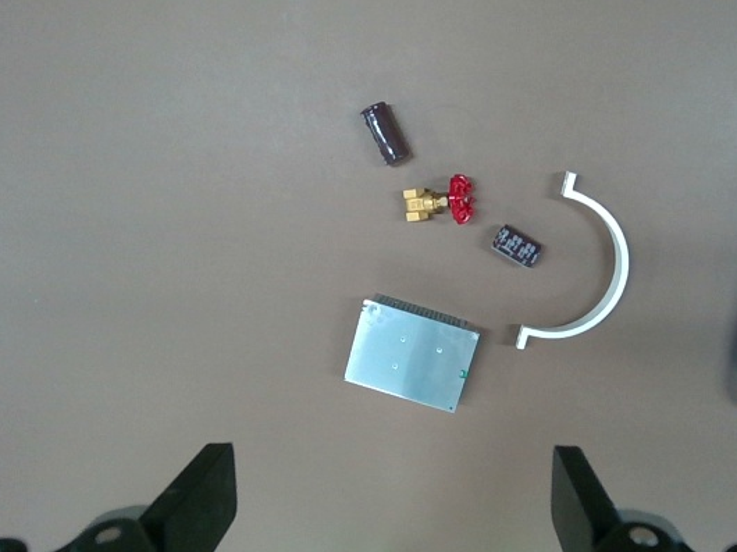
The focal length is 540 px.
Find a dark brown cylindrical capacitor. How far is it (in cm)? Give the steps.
Position in the image: (377, 116)
Endpoints: (372, 105), (401, 162)
Size in pixels = √((401 − 372)² + (162 − 105)²) = 64 px
Actual size ≈ 6.5 cm
Depth = focal length × actual size / size in pixels = 540 × 6.5 / 64 = 54.8 cm
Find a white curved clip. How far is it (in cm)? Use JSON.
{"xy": [594, 317], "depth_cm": 57.9}
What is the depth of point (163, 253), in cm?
63.4
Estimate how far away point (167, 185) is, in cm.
61.7
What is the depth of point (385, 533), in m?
0.679
